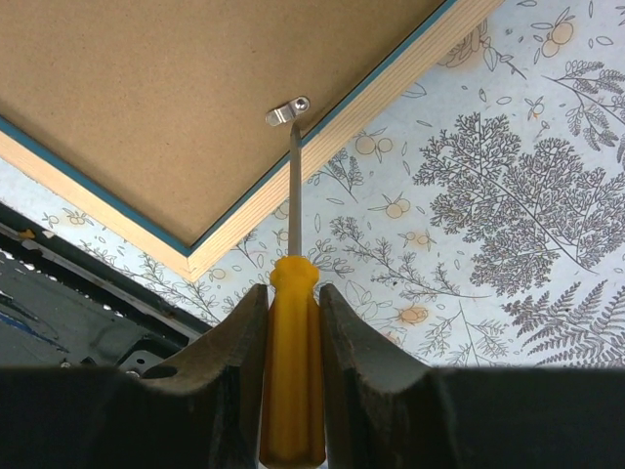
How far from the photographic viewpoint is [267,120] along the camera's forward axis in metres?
0.216

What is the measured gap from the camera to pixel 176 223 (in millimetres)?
250

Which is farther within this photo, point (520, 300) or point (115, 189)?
point (520, 300)

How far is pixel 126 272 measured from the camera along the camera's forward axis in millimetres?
281

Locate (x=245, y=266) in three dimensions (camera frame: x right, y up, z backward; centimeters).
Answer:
(-4.5, -2.1, -28.2)

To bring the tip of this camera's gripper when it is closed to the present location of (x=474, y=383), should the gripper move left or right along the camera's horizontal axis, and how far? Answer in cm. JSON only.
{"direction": "right", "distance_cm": 2.0}

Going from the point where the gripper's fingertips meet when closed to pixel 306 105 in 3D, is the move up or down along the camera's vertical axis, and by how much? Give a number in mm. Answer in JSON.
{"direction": "up", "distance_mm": 85}

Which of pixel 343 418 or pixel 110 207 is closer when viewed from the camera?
pixel 343 418

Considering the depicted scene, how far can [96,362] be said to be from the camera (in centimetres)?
32.8

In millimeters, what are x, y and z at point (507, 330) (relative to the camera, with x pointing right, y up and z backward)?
(147, -73, -324)

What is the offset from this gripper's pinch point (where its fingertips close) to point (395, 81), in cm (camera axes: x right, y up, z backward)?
(4.6, 9.2, -5.1)

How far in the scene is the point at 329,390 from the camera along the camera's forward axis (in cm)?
9.8

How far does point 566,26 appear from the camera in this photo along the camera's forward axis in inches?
8.10

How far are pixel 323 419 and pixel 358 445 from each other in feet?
0.132

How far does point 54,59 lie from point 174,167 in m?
0.074

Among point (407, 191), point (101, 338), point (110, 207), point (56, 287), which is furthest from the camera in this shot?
point (101, 338)

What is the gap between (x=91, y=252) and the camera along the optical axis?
0.272 m

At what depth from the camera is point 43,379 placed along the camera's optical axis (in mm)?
33

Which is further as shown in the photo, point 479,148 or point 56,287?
point 56,287

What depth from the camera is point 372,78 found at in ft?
0.669

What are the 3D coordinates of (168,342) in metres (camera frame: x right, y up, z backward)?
(-0.111, -0.083, -0.320)

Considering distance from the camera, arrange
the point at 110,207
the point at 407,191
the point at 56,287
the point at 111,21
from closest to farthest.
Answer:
the point at 111,21, the point at 110,207, the point at 407,191, the point at 56,287

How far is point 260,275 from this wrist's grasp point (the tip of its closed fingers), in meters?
0.141

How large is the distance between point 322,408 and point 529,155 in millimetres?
203

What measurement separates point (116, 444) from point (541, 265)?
0.304m

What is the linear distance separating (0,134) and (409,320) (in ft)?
0.915
